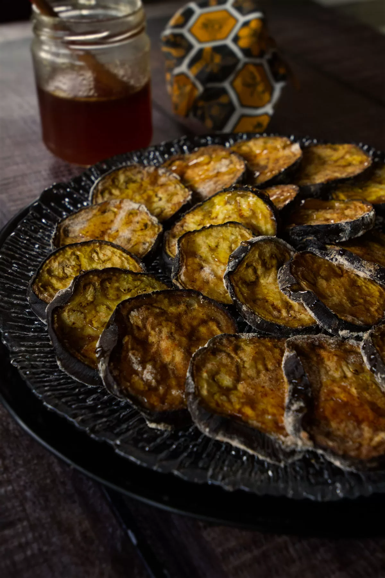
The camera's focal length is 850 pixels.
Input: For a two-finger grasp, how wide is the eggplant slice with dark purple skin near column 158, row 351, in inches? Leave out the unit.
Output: 2.4
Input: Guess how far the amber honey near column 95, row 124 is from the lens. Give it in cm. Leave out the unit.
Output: 55.0
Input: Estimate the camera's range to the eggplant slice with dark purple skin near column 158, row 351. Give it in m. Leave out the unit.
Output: 0.403
